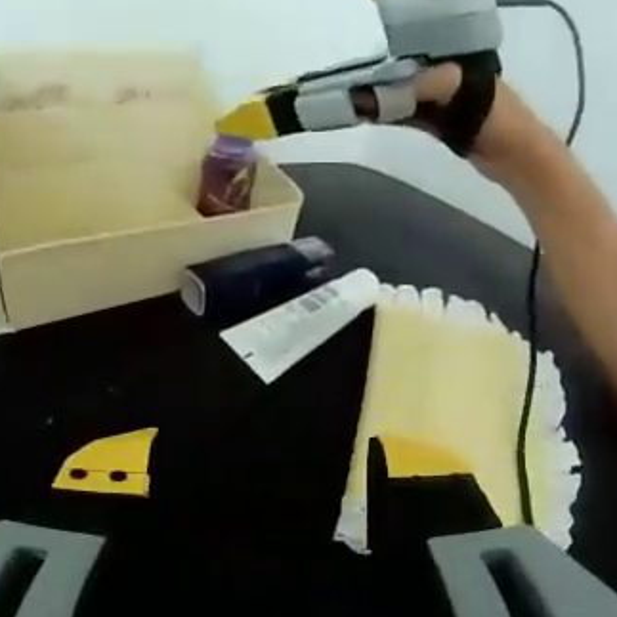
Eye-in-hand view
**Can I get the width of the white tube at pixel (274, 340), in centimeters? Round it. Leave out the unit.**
3

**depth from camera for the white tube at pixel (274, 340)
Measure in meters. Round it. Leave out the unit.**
0.23

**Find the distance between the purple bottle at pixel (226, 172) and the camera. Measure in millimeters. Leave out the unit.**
284

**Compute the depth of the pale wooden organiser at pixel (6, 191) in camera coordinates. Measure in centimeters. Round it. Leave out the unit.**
24

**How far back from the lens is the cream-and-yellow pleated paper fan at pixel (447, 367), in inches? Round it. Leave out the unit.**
9

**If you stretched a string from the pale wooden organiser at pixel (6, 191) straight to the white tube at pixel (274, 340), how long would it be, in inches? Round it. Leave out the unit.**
8

